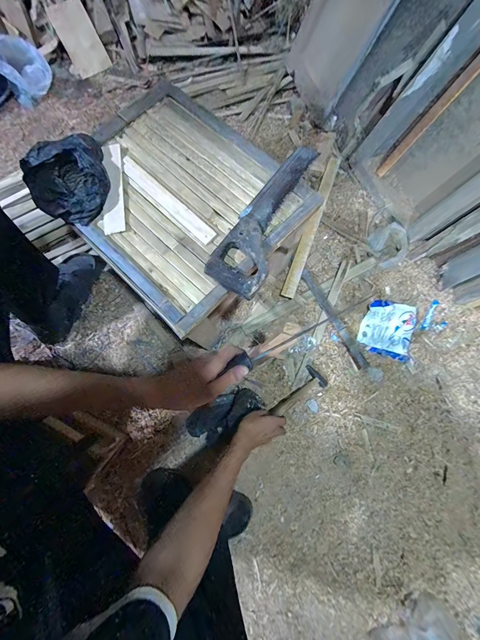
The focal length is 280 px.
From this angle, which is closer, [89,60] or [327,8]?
[327,8]

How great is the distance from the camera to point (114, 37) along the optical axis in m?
1.084

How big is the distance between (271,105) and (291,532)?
1370 millimetres

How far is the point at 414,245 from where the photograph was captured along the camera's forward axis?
0.840 metres

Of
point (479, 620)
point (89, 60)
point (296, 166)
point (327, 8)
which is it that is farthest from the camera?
point (89, 60)

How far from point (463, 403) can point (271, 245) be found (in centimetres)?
68.8

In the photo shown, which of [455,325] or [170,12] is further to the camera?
[170,12]

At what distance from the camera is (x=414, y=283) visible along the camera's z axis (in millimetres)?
826

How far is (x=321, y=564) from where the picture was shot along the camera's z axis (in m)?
0.663

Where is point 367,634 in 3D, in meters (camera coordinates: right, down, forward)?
(0.290, 0.716, 0.635)

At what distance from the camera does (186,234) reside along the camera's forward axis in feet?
1.632

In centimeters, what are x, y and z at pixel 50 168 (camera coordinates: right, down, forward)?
(-32.7, -26.2, 48.1)

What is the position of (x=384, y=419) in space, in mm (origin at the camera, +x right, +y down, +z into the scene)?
(379, 261, 731)

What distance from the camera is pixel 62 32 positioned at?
1.044 m

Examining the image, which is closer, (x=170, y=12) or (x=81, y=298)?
(x=81, y=298)

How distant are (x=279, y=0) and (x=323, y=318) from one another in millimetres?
1333

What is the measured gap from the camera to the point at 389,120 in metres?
0.801

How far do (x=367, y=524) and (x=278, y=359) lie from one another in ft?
1.456

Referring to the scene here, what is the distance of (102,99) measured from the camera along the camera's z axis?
3.537ft

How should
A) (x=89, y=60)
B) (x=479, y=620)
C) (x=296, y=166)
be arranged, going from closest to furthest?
(x=296, y=166) < (x=479, y=620) < (x=89, y=60)

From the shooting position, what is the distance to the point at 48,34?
3.503 ft

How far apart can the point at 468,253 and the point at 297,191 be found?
560mm

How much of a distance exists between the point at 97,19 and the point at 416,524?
1.941 meters
